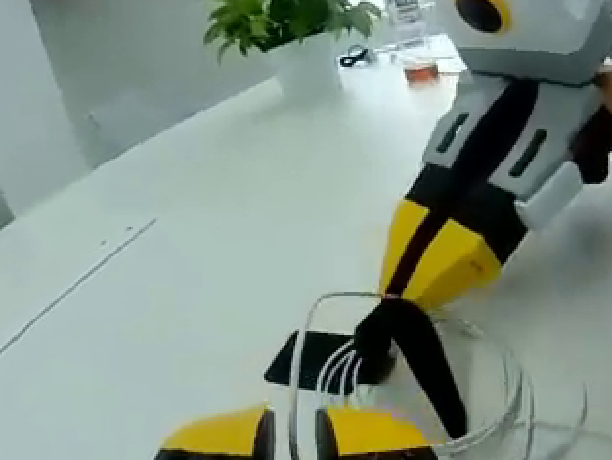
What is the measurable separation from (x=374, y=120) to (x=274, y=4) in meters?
0.364

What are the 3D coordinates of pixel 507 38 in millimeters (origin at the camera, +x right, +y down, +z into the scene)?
(86, -80, 146)

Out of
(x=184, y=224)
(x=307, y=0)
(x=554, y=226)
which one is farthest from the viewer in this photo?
(x=307, y=0)

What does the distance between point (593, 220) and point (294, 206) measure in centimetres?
23.8

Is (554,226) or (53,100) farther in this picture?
(53,100)

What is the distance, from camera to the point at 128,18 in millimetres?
2421

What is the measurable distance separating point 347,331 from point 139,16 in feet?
9.477

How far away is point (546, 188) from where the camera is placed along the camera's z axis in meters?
0.142

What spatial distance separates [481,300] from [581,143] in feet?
0.291

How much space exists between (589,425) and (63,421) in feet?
0.813

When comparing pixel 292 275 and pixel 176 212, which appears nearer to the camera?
pixel 292 275

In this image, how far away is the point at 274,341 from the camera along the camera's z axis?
0.679ft

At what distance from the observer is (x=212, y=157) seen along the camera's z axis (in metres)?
0.620

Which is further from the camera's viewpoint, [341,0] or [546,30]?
[341,0]

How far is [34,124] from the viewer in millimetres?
2069

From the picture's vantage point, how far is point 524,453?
0.113 m

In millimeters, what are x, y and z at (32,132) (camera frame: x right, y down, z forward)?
(-1660, -587, 2061)

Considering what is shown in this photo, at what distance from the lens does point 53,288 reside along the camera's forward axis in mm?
351

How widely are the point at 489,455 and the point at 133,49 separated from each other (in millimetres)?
3044

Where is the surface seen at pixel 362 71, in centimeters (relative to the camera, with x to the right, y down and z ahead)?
(14.7, -39.8, 98.4)

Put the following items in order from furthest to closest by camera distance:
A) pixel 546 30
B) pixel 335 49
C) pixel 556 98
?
pixel 335 49 > pixel 556 98 > pixel 546 30

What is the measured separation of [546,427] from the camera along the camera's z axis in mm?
118

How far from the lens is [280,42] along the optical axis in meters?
0.754
